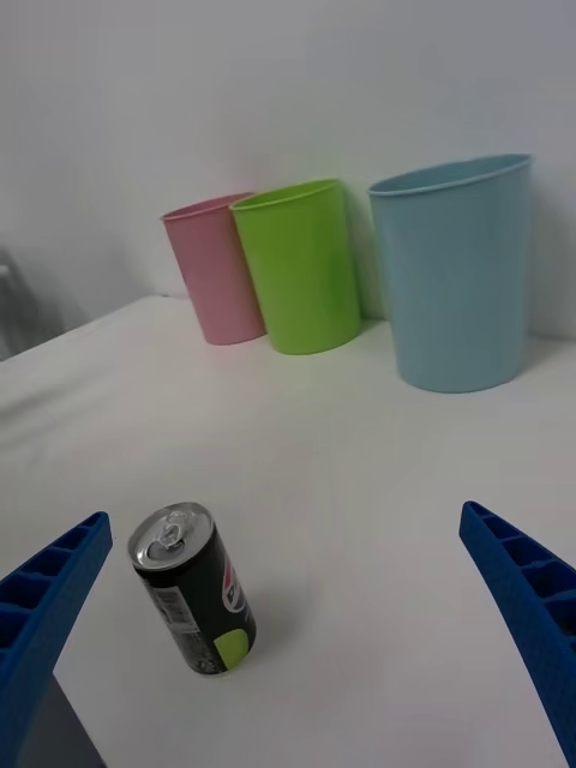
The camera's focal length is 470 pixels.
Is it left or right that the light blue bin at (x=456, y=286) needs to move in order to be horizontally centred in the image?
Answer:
left
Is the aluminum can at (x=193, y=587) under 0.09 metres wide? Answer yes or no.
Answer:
yes
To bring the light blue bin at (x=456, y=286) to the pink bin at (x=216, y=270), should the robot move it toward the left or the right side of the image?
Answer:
left
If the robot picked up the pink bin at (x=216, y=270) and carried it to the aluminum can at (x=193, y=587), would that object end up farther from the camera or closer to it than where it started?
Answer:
closer
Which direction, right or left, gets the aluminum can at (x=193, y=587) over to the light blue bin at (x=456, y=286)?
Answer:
right
